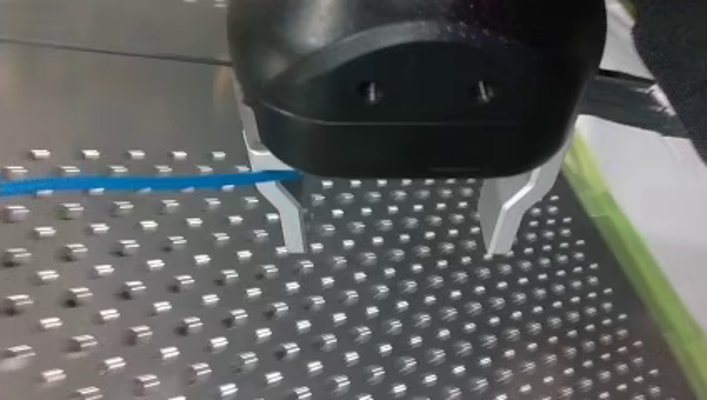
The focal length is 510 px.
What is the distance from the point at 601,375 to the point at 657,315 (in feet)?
0.327

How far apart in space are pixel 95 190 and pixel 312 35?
19.0cm

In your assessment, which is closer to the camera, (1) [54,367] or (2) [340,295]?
(1) [54,367]

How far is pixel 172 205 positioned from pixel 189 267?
33mm

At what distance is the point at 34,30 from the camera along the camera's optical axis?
0.258m

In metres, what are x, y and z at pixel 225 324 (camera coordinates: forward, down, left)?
(0.222, 0.047, 0.058)

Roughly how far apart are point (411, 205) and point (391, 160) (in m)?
0.228

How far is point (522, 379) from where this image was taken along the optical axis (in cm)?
28.5

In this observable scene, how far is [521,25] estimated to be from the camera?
7.1cm

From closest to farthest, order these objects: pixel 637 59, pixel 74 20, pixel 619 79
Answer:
pixel 74 20, pixel 619 79, pixel 637 59

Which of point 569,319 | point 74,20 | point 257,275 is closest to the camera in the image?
point 257,275

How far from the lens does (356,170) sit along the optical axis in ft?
0.307

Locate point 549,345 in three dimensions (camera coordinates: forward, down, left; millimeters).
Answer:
(309, 79, -115)

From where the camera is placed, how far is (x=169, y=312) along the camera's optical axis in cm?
21.3

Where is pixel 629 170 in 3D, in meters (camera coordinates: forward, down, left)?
(0.490, -0.043, -0.260)

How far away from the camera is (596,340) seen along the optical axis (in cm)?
33.1

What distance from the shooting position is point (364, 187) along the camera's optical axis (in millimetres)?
307

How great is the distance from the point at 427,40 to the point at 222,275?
18.6 cm

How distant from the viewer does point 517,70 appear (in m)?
0.075

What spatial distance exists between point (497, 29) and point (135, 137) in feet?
0.734

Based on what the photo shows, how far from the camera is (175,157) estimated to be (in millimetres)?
256

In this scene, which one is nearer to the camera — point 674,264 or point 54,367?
point 54,367

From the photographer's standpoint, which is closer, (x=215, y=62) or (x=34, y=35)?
(x=34, y=35)
